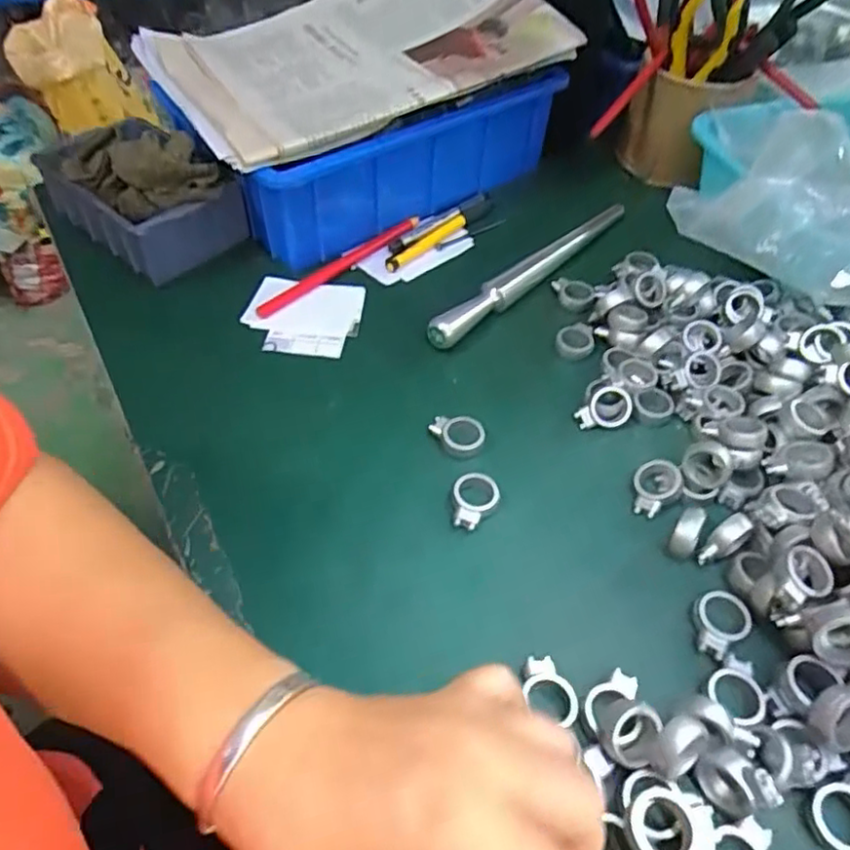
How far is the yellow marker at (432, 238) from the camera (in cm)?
51.7
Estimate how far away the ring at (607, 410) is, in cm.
39.5
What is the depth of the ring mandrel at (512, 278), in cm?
47.7
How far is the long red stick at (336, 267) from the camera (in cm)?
48.2
